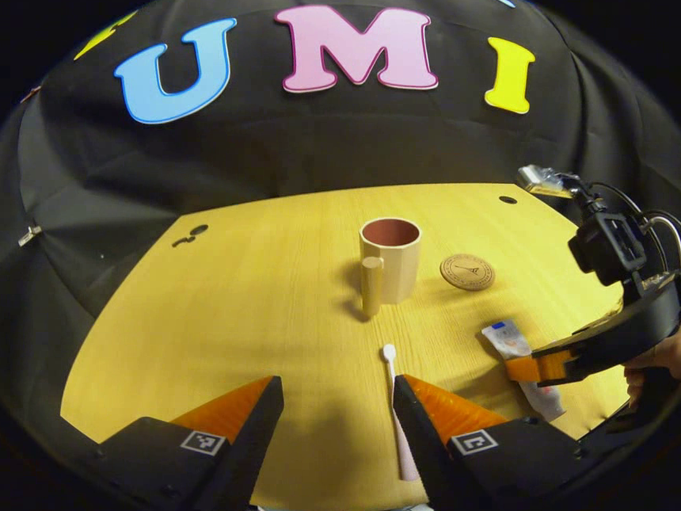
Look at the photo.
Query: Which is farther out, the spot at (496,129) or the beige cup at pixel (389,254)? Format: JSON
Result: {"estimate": "spot at (496,129)"}
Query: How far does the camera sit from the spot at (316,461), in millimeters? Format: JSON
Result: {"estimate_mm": 162}
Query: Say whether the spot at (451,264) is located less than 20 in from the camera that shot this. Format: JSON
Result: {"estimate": true}
